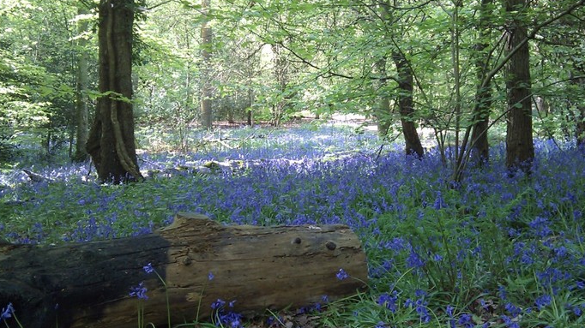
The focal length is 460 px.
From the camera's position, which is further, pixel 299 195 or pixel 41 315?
pixel 299 195

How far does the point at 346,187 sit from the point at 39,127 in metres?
13.4

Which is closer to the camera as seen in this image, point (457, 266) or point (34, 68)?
point (457, 266)

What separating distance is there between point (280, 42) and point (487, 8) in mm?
2957

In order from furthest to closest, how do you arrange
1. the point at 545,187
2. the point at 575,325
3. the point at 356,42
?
the point at 356,42 → the point at 545,187 → the point at 575,325

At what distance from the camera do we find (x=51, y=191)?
7397 millimetres

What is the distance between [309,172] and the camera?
24.6ft

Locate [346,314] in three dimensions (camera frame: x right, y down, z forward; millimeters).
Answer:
(375, 1039, 3155)

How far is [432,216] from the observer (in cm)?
392

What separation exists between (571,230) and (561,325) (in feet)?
5.51

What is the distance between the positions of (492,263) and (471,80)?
4487 mm

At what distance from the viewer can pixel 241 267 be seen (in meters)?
3.22

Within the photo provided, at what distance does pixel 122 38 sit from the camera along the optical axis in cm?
834

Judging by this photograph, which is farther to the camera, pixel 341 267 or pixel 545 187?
pixel 545 187

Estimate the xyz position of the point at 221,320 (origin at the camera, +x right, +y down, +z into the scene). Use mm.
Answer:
(-472, 1046, 3064)

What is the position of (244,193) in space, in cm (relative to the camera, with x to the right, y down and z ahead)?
(-60, 38, 579)

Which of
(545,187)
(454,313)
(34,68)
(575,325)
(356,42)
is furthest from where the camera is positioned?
(34,68)

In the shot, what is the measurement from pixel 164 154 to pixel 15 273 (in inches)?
495

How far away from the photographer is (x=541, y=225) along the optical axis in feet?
11.7

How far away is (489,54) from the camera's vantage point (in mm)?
5424

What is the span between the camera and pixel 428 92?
8.40m

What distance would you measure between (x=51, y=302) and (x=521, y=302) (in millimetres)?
2949

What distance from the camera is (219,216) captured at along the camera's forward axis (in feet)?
17.0
